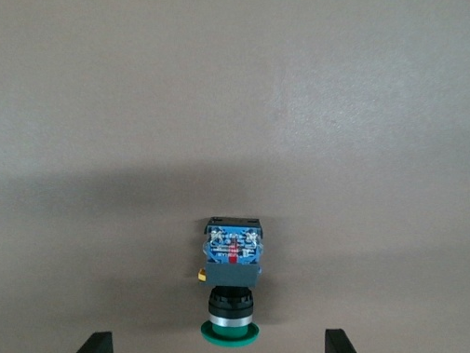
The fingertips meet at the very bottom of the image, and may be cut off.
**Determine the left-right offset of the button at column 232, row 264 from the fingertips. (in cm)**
right 0.5 centimeters

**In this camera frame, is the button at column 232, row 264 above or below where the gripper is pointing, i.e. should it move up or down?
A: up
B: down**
A

